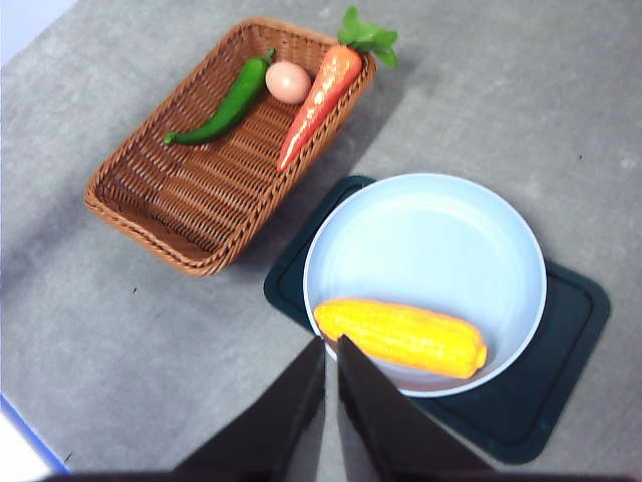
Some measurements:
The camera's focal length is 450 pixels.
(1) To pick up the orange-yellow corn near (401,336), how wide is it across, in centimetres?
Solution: My estimate is 4.6 cm.
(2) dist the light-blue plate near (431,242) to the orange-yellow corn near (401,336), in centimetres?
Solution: approx 11.2 cm
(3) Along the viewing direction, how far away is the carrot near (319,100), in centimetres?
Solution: The carrot near (319,100) sits about 44.8 cm away.
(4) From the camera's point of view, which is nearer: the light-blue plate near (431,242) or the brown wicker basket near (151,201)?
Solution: The light-blue plate is closest.
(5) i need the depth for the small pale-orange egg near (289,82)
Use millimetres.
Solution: 498 mm or so.
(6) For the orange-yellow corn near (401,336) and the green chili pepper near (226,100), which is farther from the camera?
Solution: The green chili pepper, it's more distant.
